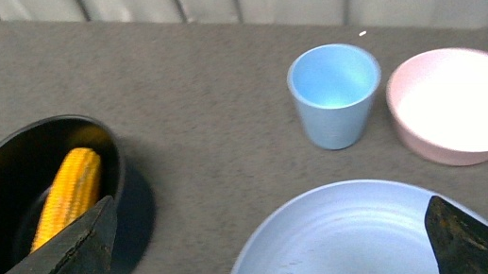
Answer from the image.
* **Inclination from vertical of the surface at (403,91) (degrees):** 27 degrees
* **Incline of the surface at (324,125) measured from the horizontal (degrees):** 80 degrees
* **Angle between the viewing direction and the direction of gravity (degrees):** 37 degrees
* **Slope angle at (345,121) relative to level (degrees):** 81 degrees
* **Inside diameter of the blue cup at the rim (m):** 0.07 meters
